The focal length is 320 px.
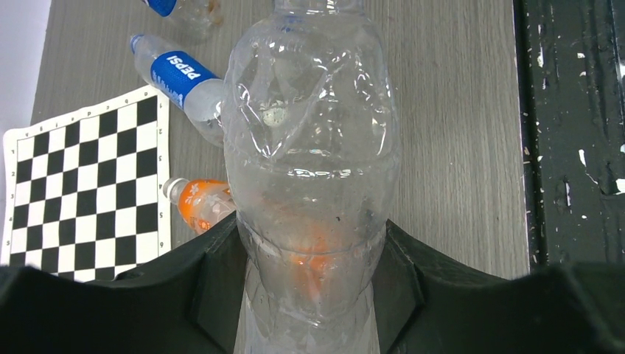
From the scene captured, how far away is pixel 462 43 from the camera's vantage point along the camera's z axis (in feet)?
1.00

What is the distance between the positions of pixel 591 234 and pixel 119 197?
51.5cm

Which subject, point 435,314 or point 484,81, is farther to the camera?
point 484,81

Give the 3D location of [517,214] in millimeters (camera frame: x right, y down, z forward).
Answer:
(174, 31, 269)

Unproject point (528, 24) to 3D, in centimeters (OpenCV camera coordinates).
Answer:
(19.8, -14.0, 28.8)

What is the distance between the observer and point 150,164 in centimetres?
41.8

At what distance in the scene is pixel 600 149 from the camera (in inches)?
10.03

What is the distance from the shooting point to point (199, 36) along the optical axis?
425 millimetres

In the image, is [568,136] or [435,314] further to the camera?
[568,136]

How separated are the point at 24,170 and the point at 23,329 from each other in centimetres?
64.1

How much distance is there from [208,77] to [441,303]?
34.2 cm

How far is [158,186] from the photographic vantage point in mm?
408

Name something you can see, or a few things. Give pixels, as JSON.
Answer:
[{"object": "clear bottle", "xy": [313, 147]}]

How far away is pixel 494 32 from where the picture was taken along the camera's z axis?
298 millimetres

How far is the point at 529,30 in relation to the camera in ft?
0.94

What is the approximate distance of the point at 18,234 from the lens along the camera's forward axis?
489mm

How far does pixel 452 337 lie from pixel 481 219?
0.819 feet
